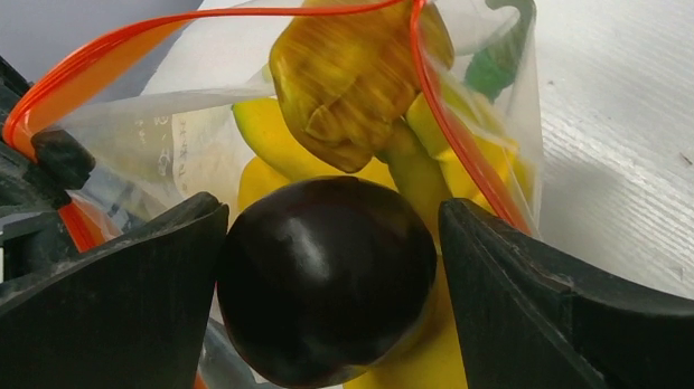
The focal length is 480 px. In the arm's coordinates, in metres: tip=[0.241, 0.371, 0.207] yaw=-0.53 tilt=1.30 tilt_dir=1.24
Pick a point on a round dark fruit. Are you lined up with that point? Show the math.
Round dark fruit: at (327, 283)
Where the gripper would land, going straight down: (330, 204)
Gap right in the picture ≈ 0.012 m
Gap up in the picture ≈ -0.026 m
Picture right, in the arm's axes = (cos(yaw), sin(yaw)) = (cos(-0.53), sin(-0.53)) = (0.863, -0.506)
Picture up, in the arm's axes = (-sin(yaw), cos(yaw)) = (0.506, 0.863)
Move = gap right × picture right + gap up × picture up = 0.012 × (0.863, -0.506) + (-0.026) × (0.506, 0.863) = (-0.003, -0.029) m
New position = tip + move = (0.241, 0.371) + (-0.003, -0.029) = (0.238, 0.342) m
Distance to move = √((-0.003)² + (-0.029)²) = 0.029 m
Lined up (within 0.02 m)? 0.029 ≥ 0.02, so no
